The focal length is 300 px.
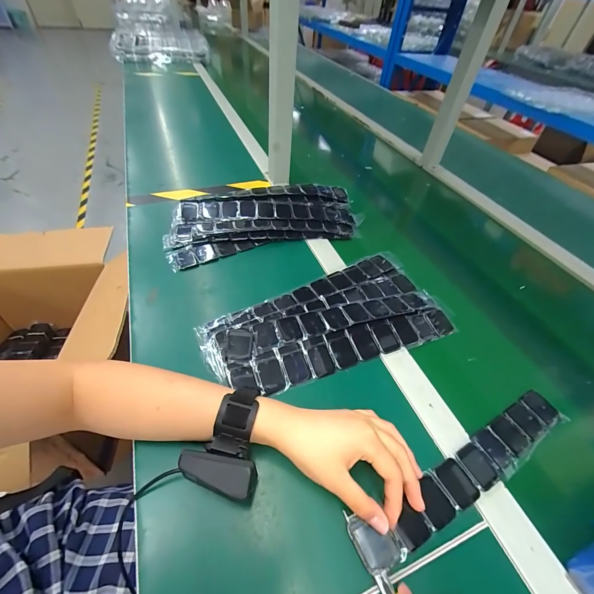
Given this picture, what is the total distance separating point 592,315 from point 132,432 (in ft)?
5.558

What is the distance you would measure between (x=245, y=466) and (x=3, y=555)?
29.1 cm

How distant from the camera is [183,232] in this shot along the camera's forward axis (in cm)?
50.7

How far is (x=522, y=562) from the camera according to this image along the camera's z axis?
26.0cm

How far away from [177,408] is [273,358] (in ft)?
0.413

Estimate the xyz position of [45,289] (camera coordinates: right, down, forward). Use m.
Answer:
(-0.597, -0.019, 0.703)

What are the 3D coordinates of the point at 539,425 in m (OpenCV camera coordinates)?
(0.287, 0.152, 0.350)

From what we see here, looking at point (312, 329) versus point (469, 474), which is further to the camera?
point (312, 329)

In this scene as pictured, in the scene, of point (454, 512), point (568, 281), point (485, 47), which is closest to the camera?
point (454, 512)

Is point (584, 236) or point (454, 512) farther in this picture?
point (584, 236)

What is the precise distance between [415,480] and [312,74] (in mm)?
1962

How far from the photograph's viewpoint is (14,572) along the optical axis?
0.304m

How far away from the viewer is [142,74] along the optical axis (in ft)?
4.534

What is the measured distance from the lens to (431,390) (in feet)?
1.200

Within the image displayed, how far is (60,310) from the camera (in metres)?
0.733

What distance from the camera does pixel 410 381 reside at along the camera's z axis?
373 millimetres

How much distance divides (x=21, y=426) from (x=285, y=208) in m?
0.476

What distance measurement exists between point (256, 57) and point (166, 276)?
212.6 cm

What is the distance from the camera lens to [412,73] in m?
2.091

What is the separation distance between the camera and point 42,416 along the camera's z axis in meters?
0.258

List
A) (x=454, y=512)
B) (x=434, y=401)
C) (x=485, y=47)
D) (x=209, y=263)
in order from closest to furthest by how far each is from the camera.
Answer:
1. (x=454, y=512)
2. (x=434, y=401)
3. (x=209, y=263)
4. (x=485, y=47)

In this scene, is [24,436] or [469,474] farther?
[469,474]

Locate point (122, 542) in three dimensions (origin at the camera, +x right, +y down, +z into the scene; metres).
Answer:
(-0.202, 0.283, 0.341)
